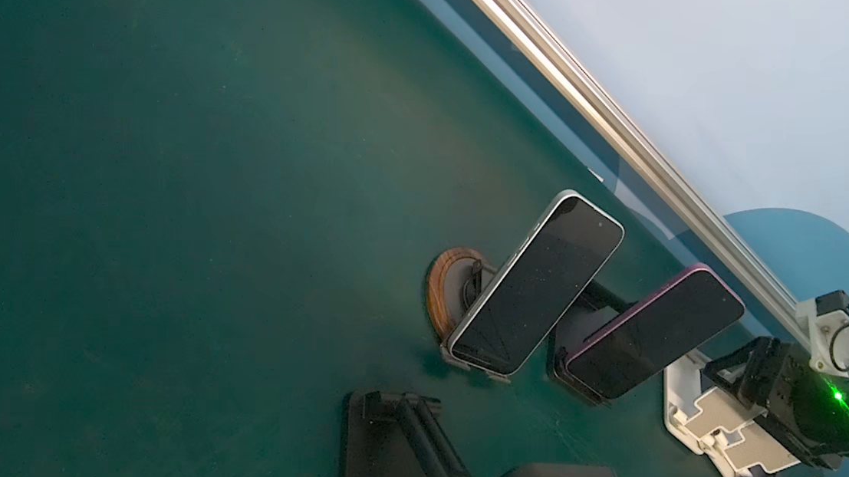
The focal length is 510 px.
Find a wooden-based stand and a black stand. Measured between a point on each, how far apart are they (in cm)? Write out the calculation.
Wooden-based stand: at (449, 289), depth ≈ 40.0 cm
Black stand: at (393, 458), depth ≈ 32.2 cm
Gap across the image ≈ 9.0 cm
Depth gap = 40.0 - 32.2 = 7.8 cm
Total distance = sqrt(gap across the image^2 + depth gap^2) = sqrt(9.0^2 + 7.8^2) = 11.9 cm
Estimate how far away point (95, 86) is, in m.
0.297
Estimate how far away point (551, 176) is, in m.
0.575
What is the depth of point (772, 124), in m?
0.573
